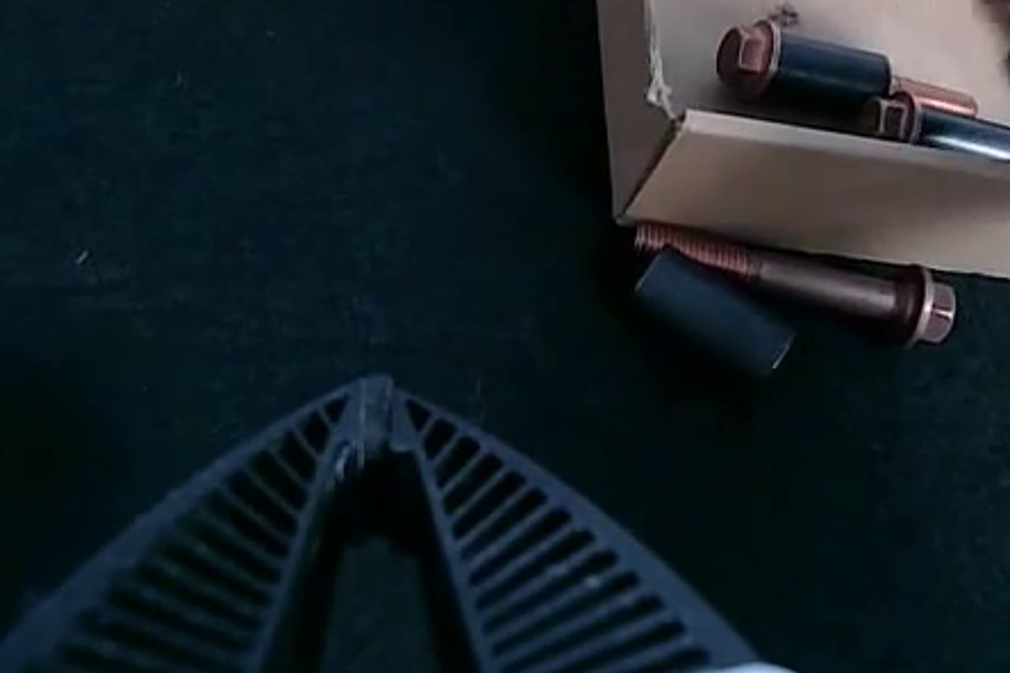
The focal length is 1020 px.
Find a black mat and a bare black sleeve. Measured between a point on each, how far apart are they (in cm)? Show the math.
Black mat: at (114, 55), depth ≈ 23.0 cm
Bare black sleeve: at (708, 310), depth ≈ 21.5 cm
Difference across the image ≈ 14.1 cm
Depth difference = 23.0 − 21.5 = 1.5 cm
Total distance = √(difference across the image² + depth difference²) = √(14.1² + 1.5²) = 14.2 cm
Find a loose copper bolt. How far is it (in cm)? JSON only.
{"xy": [795, 280], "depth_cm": 22.8}
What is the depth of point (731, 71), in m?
0.259
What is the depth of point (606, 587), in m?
0.091
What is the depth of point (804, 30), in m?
0.285
